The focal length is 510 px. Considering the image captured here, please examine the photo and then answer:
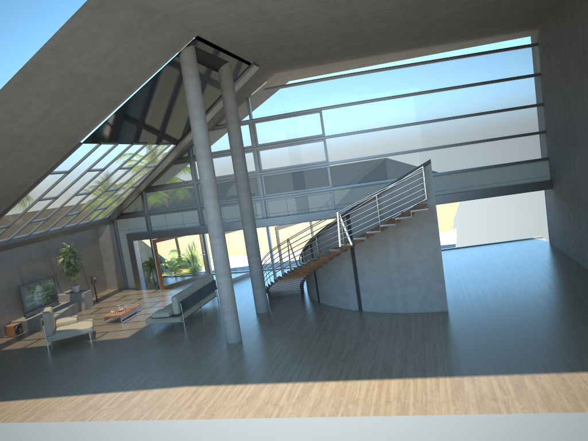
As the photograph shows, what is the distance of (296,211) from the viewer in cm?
1787

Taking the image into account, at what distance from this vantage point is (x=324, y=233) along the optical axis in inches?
537

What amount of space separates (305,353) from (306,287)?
5759mm

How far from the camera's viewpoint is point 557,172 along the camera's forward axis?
15872 mm

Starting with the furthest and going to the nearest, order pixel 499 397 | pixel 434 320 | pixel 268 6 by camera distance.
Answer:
pixel 434 320
pixel 268 6
pixel 499 397

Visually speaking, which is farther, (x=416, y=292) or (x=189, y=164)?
(x=189, y=164)

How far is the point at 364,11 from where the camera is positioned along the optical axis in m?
11.4

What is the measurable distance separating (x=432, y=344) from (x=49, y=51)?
886 centimetres

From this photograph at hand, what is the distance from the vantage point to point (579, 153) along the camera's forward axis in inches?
533

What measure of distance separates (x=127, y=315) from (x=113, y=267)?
569 cm

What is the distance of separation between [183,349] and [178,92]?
6.56 m

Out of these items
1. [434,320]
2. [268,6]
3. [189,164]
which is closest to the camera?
[268,6]

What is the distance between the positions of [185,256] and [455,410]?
1441 centimetres

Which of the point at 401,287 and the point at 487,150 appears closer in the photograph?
the point at 401,287

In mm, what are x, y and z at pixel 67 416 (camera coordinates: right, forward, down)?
(-4173, 9380, 3612)

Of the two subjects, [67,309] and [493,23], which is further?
[67,309]

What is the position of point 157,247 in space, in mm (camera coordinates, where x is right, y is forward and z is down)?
(-5187, 19369, 1037)

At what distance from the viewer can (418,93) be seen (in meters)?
16.9

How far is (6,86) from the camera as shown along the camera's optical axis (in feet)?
28.1

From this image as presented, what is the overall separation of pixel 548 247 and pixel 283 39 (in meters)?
11.3

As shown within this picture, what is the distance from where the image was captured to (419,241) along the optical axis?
12082mm

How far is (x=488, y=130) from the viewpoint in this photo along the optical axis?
16.9 meters

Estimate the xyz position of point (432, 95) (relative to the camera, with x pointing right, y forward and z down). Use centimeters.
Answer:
(458, 1689, -414)
